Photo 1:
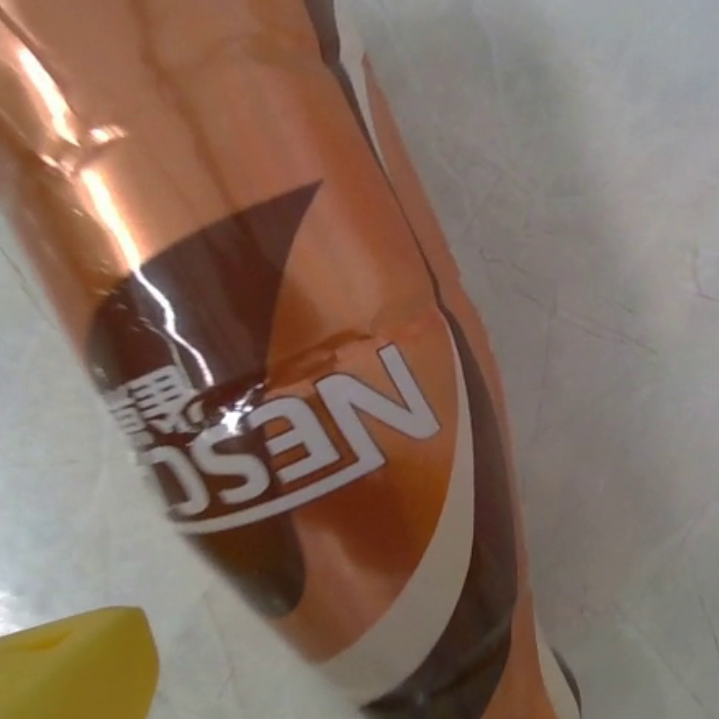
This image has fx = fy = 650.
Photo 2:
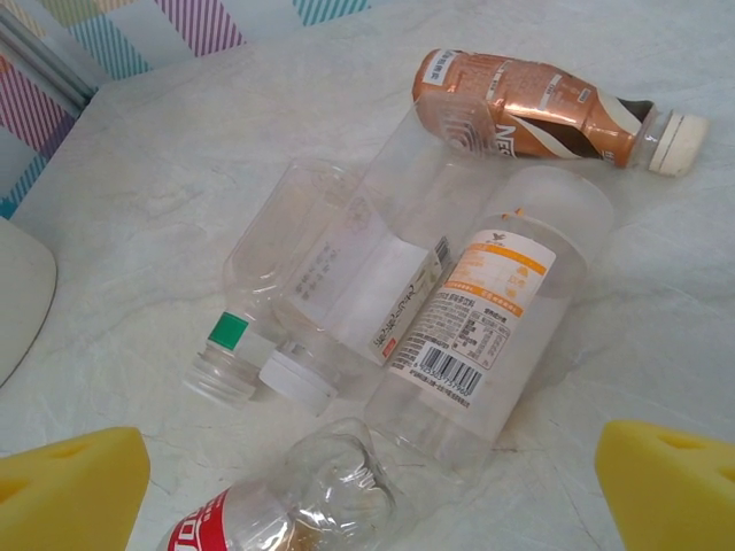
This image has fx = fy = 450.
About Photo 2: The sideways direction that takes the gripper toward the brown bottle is right.
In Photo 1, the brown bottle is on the left.
